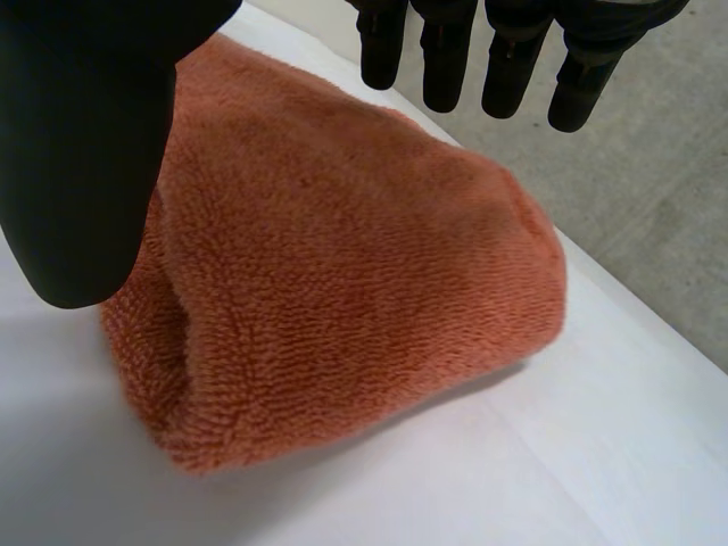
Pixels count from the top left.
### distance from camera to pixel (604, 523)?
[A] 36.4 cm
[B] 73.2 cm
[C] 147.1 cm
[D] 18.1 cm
D

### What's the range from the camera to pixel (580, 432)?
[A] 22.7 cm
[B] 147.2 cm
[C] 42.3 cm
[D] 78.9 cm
A

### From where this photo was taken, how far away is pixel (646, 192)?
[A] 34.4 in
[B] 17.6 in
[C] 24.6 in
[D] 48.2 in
C

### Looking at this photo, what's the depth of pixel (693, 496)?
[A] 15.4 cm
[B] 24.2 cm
B

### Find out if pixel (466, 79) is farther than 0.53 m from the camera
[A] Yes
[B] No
A

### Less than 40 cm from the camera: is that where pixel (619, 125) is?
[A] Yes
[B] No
B

